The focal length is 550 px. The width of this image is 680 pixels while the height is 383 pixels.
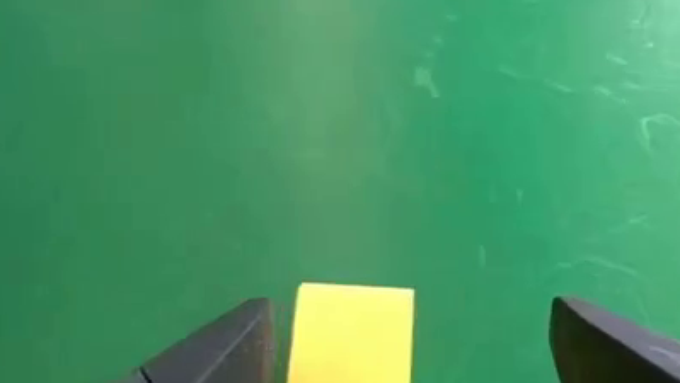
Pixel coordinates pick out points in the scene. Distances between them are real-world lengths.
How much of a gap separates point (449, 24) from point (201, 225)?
0.11 metres

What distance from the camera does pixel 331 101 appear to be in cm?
19.3

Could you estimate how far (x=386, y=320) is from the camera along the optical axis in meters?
0.13

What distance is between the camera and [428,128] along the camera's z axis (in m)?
0.19

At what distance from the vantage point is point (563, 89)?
0.19m

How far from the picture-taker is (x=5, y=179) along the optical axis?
18.6cm

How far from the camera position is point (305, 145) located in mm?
186

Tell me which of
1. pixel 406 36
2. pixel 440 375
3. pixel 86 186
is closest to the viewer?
pixel 440 375

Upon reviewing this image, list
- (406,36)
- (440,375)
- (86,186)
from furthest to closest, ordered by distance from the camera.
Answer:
(406,36) → (86,186) → (440,375)

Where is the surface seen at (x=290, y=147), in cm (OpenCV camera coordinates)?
(-1.6, -1.4, 18.6)

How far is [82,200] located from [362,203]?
8.9 cm

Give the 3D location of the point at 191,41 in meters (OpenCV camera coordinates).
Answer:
(-0.053, -0.053, 0.206)

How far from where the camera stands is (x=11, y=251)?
175mm

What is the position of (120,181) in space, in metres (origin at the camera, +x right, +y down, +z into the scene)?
(-0.070, -0.003, 0.184)

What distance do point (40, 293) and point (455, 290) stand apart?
12.4 cm

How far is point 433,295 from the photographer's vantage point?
0.533 ft

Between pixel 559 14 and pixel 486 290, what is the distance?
4.36 inches

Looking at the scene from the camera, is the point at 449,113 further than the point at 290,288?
Yes

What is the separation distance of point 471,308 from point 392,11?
0.11m

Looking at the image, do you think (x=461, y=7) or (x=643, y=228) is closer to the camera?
(x=643, y=228)

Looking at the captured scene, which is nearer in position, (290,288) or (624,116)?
(290,288)

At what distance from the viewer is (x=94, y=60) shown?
0.20 meters

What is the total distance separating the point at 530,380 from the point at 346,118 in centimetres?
10.1
